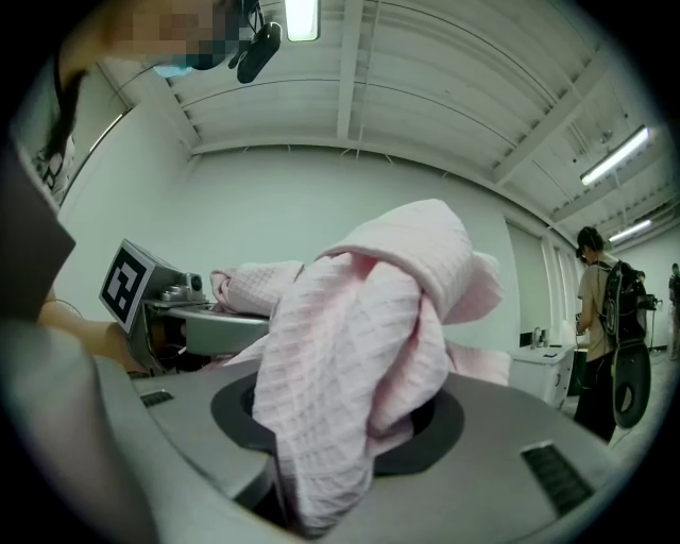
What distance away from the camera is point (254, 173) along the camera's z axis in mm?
1285

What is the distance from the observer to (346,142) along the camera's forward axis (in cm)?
125.0

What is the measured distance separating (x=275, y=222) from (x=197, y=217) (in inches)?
31.73

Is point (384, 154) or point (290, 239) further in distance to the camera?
point (384, 154)

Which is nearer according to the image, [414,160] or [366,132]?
[366,132]

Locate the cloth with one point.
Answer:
(356, 352)

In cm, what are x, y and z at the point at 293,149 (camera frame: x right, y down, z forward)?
(-48.9, -124.5, 138.5)

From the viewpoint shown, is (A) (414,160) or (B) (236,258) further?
(A) (414,160)

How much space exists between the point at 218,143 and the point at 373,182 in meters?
1.650

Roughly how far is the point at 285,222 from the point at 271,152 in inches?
35.30

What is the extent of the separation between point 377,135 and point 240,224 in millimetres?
1496

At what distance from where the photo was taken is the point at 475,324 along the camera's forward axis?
1110mm

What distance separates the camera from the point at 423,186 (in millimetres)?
1416

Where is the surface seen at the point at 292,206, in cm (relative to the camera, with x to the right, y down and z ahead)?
(-40.0, -52.4, 123.8)

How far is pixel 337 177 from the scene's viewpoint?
4.399 ft

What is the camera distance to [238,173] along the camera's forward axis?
127.3cm

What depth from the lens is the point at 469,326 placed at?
3.614 ft

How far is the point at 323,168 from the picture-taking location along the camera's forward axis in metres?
1.354
